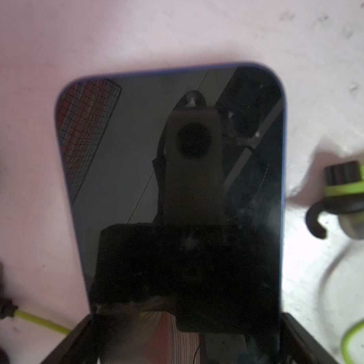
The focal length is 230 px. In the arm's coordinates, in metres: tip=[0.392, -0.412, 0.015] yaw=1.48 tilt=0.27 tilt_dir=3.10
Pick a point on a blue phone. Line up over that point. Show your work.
Blue phone: at (168, 175)
Spot straight below the gripper: (186, 328)
Gap right in the image ~ -0.006 m
Gap up in the image ~ 0.061 m
Image right, in the arm's axes = (cos(yaw), sin(yaw)) = (cos(1.48), sin(1.48)) = (0.091, 0.996)
Image up, in the arm's axes = (-sin(yaw), cos(yaw)) = (-0.996, 0.091)
Move = gap right * image right + gap up * image up = -0.006 * (0.091, 0.996) + 0.061 * (-0.996, 0.091) = (-0.061, 0.000) m
New position = tip + move = (0.392, -0.412) + (-0.061, 0.000) = (0.331, -0.412) m
Distance to move = sqrt((-0.061)**2 + 0.000**2) = 0.061 m
Lined up before the move (within 0.02 m)? 0.061 >= 0.02, so no
